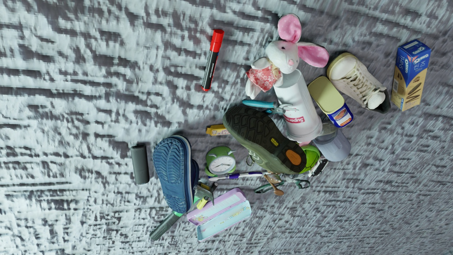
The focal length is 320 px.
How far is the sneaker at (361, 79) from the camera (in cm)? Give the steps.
Opposite edges: (333, 60), (387, 111)
Physical span across the view ≈ 19.3 cm
Span in the image = √((387 - 333)² + (111 - 60)²) = 74 px
Distance = focal length · physical span / span in the image = 320 · 19.3 / 74 = 83.5 cm
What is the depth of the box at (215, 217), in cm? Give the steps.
Opposite edges: (196, 229), (249, 201)
Physical span across the view ≈ 20.1 cm
Span in the image = √((249 - 196)² + (229 - 201)²) = 60 px
Distance = focal length · physical span / span in the image = 320 · 20.1 / 60 = 107.2 cm
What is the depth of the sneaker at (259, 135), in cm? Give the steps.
Opposite edges: (230, 107), (298, 173)
Physical span across the view ≈ 25.0 cm
Span in the image = √((298 - 230)² + (173 - 107)²) = 95 px
Distance = focal length · physical span / span in the image = 320 · 25.0 / 95 = 84.2 cm
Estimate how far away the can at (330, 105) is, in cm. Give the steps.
Opposite edges: (314, 79), (348, 124)
Physical span across the view ≈ 14.4 cm
Span in the image = √((348 - 314)² + (124 - 79)²) = 56 px
Distance = focal length · physical span / span in the image = 320 · 14.4 / 56 = 82.3 cm
